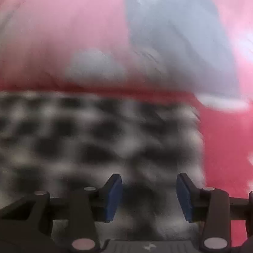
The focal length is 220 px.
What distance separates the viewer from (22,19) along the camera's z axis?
1.094 ft

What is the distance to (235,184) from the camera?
232mm

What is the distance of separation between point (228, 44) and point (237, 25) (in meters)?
0.03

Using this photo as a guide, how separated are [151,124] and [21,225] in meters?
0.21

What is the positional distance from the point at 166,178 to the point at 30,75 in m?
0.31

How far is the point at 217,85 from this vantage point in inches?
12.28

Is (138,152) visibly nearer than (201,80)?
Yes

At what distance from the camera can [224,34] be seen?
0.27 metres

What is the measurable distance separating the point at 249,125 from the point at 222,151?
7.7 centimetres

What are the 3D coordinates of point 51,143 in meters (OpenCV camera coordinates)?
(-0.096, 0.022, 0.279)

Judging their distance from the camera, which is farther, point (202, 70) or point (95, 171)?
point (202, 70)

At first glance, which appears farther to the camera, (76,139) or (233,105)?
(233,105)

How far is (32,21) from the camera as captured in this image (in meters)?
0.33

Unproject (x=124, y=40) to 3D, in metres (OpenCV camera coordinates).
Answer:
(-0.004, -0.122, 0.309)

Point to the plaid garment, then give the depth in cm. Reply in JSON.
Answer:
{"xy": [55, 148], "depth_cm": 27.2}

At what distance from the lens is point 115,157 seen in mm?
241

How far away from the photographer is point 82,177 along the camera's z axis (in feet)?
0.76

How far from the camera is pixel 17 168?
0.25 m
